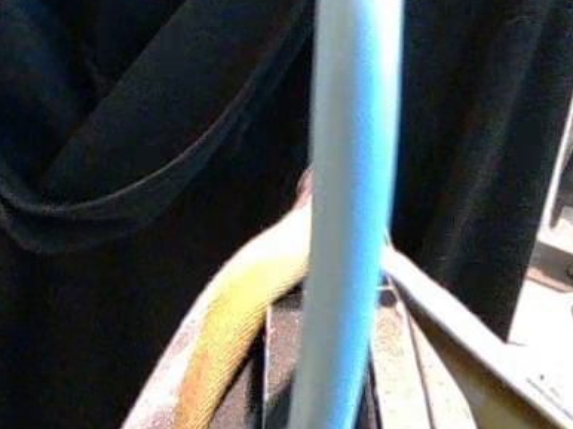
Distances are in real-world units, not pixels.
<question>how far away is the point at <198, 351> from the point at <193, 386></question>
<answer>~0.5 cm</answer>
<question>how far away is the point at <245, 312> from the point at <383, 210></question>
<answer>~3.3 cm</answer>
<question>how far away is the point at <285, 405> from the point at <253, 299></question>
<answer>~1.7 cm</answer>
<question>I want to know how far the point at <285, 405> is from the camera.</question>
<answer>Its depth is about 7.3 cm.</answer>
<question>i need the depth for the point at <193, 386></question>
<answer>Roughly 7.7 cm.</answer>
<question>The point at <245, 312> or the point at <383, 210>: which one is farther away from the camera?</question>
<answer>That's the point at <245, 312>.</answer>
